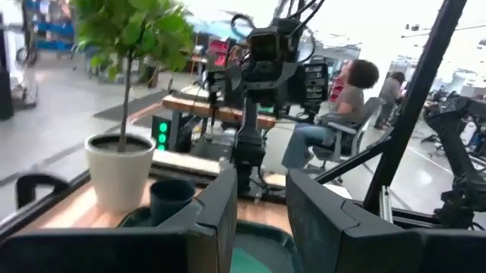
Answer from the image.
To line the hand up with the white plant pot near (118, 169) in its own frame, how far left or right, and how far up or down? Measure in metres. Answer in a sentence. To center the white plant pot near (118, 169) on the tool axis, the gripper moves 0.253 metres left and 0.161 metres down.
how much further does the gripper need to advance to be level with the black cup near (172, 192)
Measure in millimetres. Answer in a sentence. The axial distance from the jaws to the black cup near (172, 192) is 308 millimetres.
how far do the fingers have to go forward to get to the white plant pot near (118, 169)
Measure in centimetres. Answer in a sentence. Depth-wise, along the approach, the white plant pot near (118, 169) lies in front of the fingers by 32.5 centimetres.
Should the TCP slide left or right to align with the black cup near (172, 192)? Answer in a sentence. Compared with the jaws, the black cup near (172, 192) is off to the left.
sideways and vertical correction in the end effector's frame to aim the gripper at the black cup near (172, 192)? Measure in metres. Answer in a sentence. The in-plane displacement from the gripper axis to the black cup near (172, 192) amounts to 0.148 metres left and 0.200 metres down.
